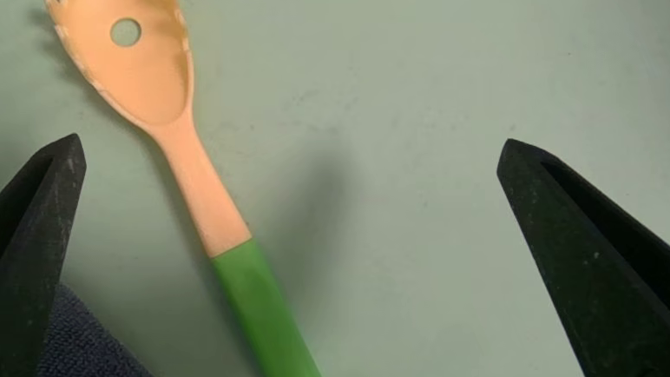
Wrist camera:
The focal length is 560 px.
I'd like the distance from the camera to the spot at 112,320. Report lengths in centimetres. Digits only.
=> 16.1
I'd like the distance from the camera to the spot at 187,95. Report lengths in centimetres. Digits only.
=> 16.1
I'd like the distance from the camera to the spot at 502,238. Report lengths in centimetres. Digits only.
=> 19.1
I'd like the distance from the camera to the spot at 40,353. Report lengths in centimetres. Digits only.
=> 8.8
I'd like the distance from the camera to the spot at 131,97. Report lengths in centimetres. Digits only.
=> 15.8
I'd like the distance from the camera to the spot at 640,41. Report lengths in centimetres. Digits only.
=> 20.9
